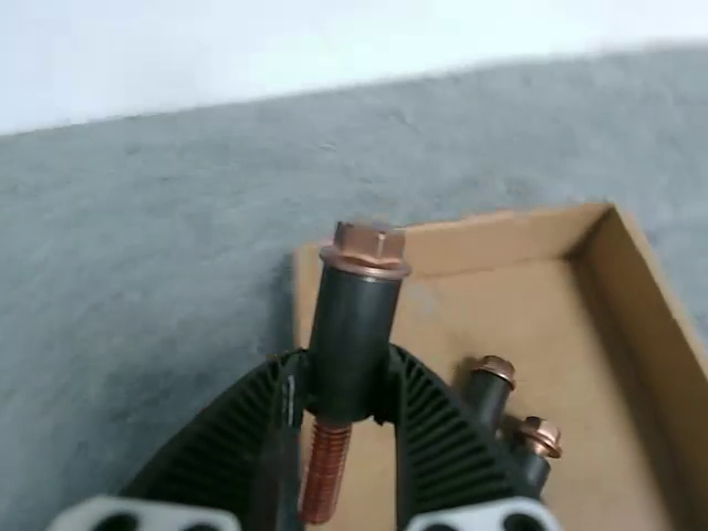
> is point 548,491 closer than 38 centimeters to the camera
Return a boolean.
True
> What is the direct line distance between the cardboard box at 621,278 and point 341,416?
Approx. 19.0 centimeters.
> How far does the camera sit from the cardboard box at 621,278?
Approx. 25.2 centimeters.
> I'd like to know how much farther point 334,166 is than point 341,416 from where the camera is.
Approx. 22.4 centimeters.
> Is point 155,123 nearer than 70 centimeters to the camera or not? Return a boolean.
True
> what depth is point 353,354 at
Approx. 11.8 centimeters.
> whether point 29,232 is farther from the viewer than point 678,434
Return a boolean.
True
